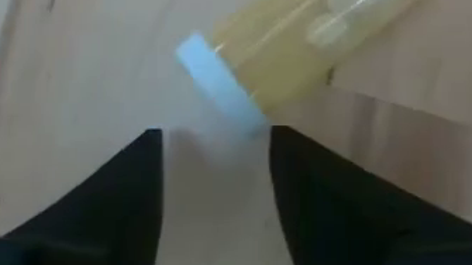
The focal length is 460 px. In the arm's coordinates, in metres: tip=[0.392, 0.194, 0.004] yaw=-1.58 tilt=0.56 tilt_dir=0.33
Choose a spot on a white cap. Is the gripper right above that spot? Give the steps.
White cap: pixel (210, 71)
Where the gripper would land: (219, 147)
Offset right in the picture ≈ -0.001 m
Offset up in the picture ≈ 0.018 m
Picture right, in the arm's axes = (cos(yaw), sin(yaw)) = (cos(-1.58), sin(-1.58)) = (-0.009, -1.000)
Picture up, in the arm's axes = (-sin(yaw), cos(yaw)) = (1.000, -0.009)
Move = offset right · picture right + offset up · picture up = -0.001 · (-0.009, -1.000) + 0.018 · (1.000, -0.009) = (0.018, 0.001) m
Goal = tip + move = (0.392, 0.194) + (0.018, 0.001) = (0.410, 0.195) m
Distance to move = √(0.018² + 0.001²) = 0.018 m
Lined up (within 0.02 m)? 0.018 < 0.02, so yes
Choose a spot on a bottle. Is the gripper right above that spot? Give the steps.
Bottle: pixel (266, 55)
Where the gripper would land: (219, 147)
Offset right in the picture ≈ 0.013 m
Offset up in the picture ≈ 0.021 m
Picture right, in the arm's axes = (cos(yaw), sin(yaw)) = (cos(-1.58), sin(-1.58)) = (-0.009, -1.000)
Picture up, in the arm's axes = (-sin(yaw), cos(yaw)) = (1.000, -0.009)
Move = offset right · picture right + offset up · picture up = 0.013 · (-0.009, -1.000) + 0.021 · (1.000, -0.009) = (0.021, -0.013) m
Goal = tip + move = (0.392, 0.194) + (0.021, -0.013) = (0.413, 0.181) m
Distance to move = √(0.021² + (-0.013)²) = 0.025 m
Lined up (within 0.02 m)? 0.025 ≥ 0.02, so no
